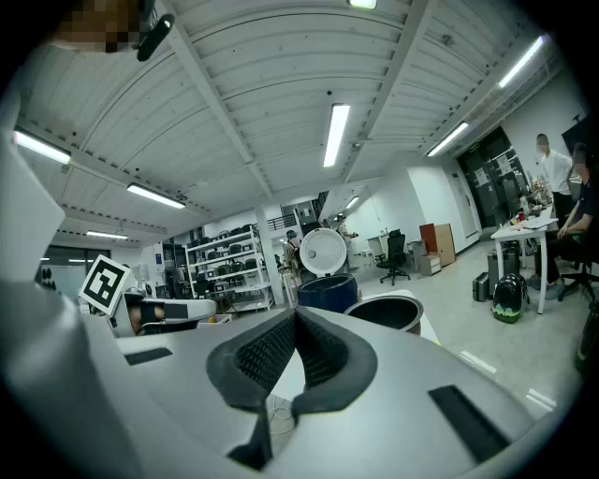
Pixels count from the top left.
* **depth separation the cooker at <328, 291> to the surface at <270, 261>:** 296 cm
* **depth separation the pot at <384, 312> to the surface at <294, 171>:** 259 cm
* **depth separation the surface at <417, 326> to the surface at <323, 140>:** 195 cm
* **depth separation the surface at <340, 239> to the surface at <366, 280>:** 246 cm
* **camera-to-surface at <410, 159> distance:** 265 cm
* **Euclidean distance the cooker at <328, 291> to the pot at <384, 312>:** 22 cm
